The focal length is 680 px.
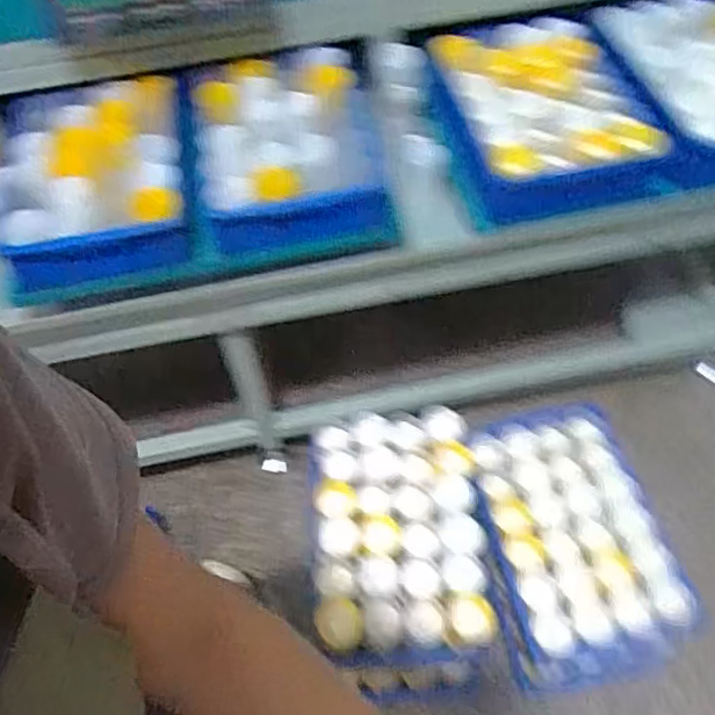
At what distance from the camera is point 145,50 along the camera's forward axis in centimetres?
100.5

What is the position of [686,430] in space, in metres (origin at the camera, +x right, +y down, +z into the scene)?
(0.723, 0.159, 1.485)

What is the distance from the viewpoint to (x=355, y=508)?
1077mm

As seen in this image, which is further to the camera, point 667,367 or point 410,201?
point 667,367

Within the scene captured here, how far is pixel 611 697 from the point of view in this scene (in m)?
1.257

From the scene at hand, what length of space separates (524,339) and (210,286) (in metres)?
0.899

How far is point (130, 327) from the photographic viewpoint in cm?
102.4

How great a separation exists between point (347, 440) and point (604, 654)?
1.780 feet

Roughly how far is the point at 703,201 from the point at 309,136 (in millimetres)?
602

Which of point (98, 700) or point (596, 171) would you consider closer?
point (98, 700)

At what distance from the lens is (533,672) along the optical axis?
3.826ft

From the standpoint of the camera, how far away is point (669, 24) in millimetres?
1183

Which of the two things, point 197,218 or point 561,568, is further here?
point 561,568

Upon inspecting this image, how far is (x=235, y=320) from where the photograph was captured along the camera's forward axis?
1034 millimetres

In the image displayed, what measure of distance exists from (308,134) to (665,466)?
1.048m

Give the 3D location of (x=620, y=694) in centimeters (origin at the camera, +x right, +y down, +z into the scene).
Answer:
(49.4, 63.4, 126.9)

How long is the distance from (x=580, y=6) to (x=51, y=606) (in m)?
1.233

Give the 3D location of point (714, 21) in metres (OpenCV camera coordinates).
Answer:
(0.571, -0.538, 1.082)

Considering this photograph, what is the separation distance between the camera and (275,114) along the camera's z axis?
1028mm

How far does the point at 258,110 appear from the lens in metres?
1.035

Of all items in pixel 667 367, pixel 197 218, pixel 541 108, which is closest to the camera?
pixel 197 218

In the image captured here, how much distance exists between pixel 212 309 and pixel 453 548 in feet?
1.681

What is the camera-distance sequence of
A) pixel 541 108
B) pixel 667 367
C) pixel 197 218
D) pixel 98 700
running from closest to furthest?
pixel 98 700, pixel 197 218, pixel 541 108, pixel 667 367
